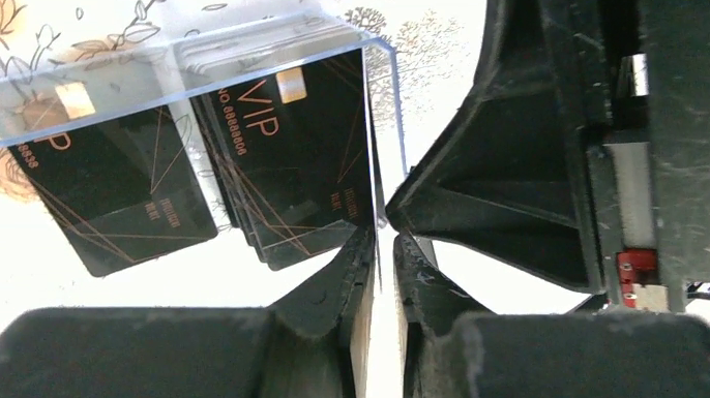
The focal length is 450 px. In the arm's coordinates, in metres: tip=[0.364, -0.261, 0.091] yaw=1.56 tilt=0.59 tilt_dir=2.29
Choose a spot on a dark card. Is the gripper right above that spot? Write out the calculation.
Dark card: pixel (108, 170)
Spot straight below the gripper: (348, 193)
Gap right in the image ≈ -0.082 m
Gap up in the image ≈ 0.009 m
Image right, in the arm's axes = (cos(yaw), sin(yaw)) = (cos(1.56), sin(1.56)) = (0.011, 1.000)
Image up, in the arm's axes = (-sin(yaw), cos(yaw)) = (-1.000, 0.011)
Move = gap right × image right + gap up × image up = -0.082 × (0.011, 1.000) + 0.009 × (-1.000, 0.011) = (-0.010, -0.082) m
Target = tip + move = (0.364, -0.261) + (-0.010, -0.082) = (0.354, -0.343) m
Distance to move = √((-0.010)² + (-0.082)²) = 0.083 m
Lined up (within 0.02 m)? 0.083 ≥ 0.02, so no
